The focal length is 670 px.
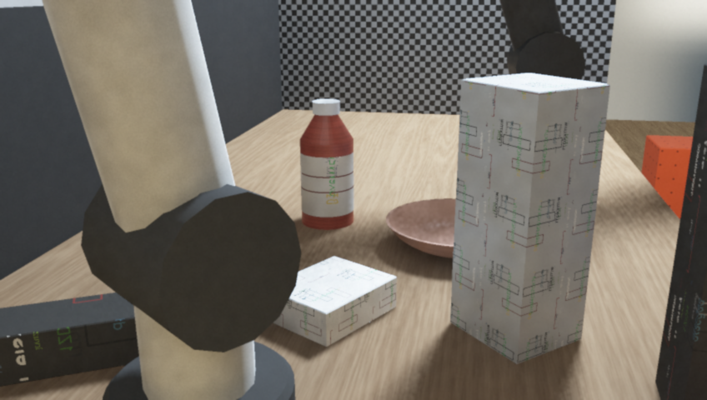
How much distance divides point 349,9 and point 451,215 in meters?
0.767

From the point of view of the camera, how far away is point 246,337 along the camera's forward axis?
1.168 ft

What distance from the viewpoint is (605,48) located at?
1.319 m

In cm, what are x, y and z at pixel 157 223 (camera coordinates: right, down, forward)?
(-9.6, 1.2, 32.7)

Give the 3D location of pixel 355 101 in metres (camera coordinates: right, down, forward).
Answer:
(0.004, -0.213, 1.443)

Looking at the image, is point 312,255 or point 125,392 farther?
point 312,255

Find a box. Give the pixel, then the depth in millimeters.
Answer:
(337, 300), 514 millimeters

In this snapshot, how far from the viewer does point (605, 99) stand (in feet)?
1.492

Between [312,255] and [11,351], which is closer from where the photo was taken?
[11,351]

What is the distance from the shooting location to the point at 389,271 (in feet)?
2.090

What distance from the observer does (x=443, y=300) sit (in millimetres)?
578

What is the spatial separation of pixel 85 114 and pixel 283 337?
0.846 feet

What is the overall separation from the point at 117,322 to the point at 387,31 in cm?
104.4

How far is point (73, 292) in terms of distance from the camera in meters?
0.593

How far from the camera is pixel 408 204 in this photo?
2.436ft

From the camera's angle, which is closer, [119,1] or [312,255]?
[119,1]

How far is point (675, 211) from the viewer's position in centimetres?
275.7

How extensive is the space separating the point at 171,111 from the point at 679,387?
325 mm
